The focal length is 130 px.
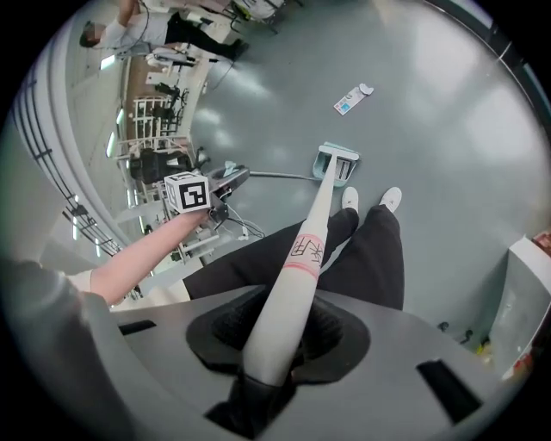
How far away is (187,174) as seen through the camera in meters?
0.254

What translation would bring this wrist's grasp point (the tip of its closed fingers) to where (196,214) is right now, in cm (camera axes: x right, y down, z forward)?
(-20.0, -6.9, 19.3)

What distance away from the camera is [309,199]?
99.3 centimetres

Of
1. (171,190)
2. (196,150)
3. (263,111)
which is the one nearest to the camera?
(171,190)

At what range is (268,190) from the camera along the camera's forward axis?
4.116 feet

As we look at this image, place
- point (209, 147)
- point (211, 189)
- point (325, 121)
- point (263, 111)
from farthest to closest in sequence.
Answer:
point (209, 147) → point (263, 111) → point (325, 121) → point (211, 189)

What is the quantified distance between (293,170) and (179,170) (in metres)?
1.775

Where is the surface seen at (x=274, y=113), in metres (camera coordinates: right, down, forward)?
(-0.033, -0.938, 0.942)

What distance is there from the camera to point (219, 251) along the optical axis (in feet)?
9.102

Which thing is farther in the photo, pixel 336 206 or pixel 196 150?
pixel 196 150

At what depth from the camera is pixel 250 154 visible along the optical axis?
1.258 metres

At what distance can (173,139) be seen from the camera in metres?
2.540

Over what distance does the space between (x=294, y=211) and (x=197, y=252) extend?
308.1 cm

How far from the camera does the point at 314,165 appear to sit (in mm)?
802

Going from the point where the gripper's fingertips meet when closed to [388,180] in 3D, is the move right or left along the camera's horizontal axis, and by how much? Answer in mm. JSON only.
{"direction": "right", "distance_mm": 654}

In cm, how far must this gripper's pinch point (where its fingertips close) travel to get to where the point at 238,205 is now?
168.0

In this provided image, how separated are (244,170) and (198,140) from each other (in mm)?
2659

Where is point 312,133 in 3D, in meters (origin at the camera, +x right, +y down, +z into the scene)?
(0.244, -0.625, 0.816)

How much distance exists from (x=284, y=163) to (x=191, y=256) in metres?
3.261

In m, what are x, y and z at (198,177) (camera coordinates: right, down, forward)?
(-0.165, -0.091, 0.238)

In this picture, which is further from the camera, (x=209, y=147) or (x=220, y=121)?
(x=209, y=147)

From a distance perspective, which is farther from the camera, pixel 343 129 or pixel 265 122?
pixel 265 122

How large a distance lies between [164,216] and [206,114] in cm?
213.5

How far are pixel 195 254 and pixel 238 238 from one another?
6.299ft

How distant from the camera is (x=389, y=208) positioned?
0.569 metres

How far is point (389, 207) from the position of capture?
1.869 feet
